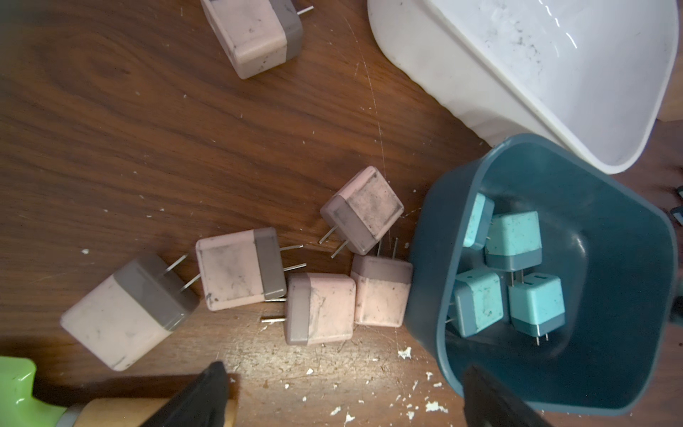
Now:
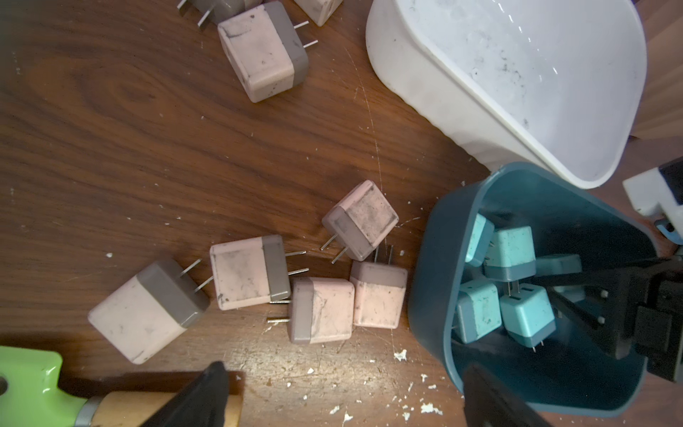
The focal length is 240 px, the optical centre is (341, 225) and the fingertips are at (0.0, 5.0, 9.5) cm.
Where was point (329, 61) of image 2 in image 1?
[327, 31]
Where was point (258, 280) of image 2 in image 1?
[250, 277]
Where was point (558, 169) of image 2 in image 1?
[576, 147]
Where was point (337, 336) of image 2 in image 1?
[336, 336]
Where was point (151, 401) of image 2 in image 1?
[137, 409]
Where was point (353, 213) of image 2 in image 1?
[354, 203]
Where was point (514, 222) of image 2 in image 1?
[519, 207]
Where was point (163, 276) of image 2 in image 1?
[143, 275]
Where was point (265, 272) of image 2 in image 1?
[258, 269]
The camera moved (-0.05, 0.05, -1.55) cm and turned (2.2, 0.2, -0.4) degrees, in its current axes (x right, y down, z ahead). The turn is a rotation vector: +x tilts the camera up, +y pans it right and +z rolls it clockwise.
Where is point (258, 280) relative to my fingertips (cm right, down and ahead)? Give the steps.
In image 1: (250, 277)
Lens distortion: small
With the camera's turn undone = (250, 277) rotated by (-2.2, -0.2, 0.4) degrees = (248, 286)
Disparity in x = 248 - 258 = -10 px
Pixels from centre = 248 - 341 = -93 px
Depth = (focal length × move right - pixels from centre × move ahead) / disparity = (240 × (-0.05) - (-93) × (-1.55)) / (-10) = (-12 - 144.15) / (-10) = -156.15 / (-10) = 15.6 cm
Right of the camera ≈ -5.4 cm
Down from the camera ≈ 3.3 cm
Offset = (right, down, depth) - fingertips = (-5.4, 3.3, 15.6) - (0.0, 5.0, 9.5) = (-5.4, -1.7, 6.1) cm
Between the fingers? no
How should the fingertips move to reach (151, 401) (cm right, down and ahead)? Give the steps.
In image 1: (137, 409)
Lens distortion: small
With the camera's turn undone = (137, 409) rotated by (-2.2, -0.2, 0.4) degrees = (128, 423)
Disparity in x = 128 - 151 = -23 px
Pixels from centre = 128 - 341 = -213 px
Depth = (focal length × move right - pixels from centre × move ahead) / disparity = (240 × (-0.05) - (-213) × (-1.55)) / (-23) = (-12 - 330.15) / (-23) = -342.15 / (-23) = 14.9 cm
Right of the camera ≈ -11.9 cm
Down from the camera ≈ 10.2 cm
Offset = (right, down, depth) - fingertips = (-11.9, 10.2, 14.9) - (0.0, 5.0, 9.5) = (-11.9, 5.2, 5.4) cm
Between the fingers? no
